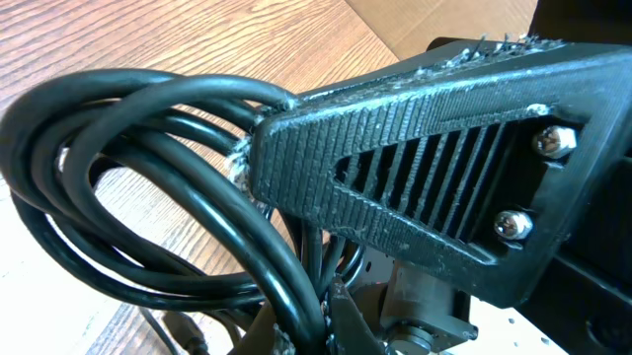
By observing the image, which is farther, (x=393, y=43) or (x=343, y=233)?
(x=393, y=43)

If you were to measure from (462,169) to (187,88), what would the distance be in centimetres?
5.9

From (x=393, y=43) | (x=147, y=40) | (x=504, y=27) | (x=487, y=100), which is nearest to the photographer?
(x=487, y=100)

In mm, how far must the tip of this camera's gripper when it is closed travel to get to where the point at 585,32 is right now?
116

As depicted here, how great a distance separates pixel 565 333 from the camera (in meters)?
0.077

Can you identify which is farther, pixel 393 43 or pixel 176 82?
pixel 393 43

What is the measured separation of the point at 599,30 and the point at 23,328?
0.386 meters

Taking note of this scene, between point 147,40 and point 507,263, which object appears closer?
point 507,263

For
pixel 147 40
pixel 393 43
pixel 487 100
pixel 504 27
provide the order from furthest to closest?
pixel 393 43, pixel 504 27, pixel 147 40, pixel 487 100

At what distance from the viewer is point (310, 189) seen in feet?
0.195

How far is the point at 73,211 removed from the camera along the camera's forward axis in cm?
7.7

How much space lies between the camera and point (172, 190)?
6.7 centimetres

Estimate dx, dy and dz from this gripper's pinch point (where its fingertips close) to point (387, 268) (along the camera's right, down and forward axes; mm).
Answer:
(98, 91, 345)

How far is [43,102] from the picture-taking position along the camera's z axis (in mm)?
63

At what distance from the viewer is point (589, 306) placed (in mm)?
73

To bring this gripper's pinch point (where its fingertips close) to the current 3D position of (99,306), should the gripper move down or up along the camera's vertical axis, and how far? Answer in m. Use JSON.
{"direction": "down", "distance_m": 0.079}

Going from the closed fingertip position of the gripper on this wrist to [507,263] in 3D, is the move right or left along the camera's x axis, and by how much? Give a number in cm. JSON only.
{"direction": "right", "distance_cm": 4.5}

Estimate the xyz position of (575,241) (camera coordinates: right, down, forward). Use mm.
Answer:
(61, 15, 75)

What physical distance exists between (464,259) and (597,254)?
0.102 feet

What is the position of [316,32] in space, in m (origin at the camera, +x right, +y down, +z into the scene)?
(-0.001, -0.273, 0.597)

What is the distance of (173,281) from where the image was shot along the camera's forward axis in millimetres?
97

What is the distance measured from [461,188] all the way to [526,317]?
4.2 centimetres

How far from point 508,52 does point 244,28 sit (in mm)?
503

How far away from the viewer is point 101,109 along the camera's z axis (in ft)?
0.212

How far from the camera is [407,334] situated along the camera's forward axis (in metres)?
0.267

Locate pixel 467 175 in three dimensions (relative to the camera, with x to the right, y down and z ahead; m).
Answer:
(0.033, -0.001, 0.070)

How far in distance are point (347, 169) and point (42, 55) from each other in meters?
0.413
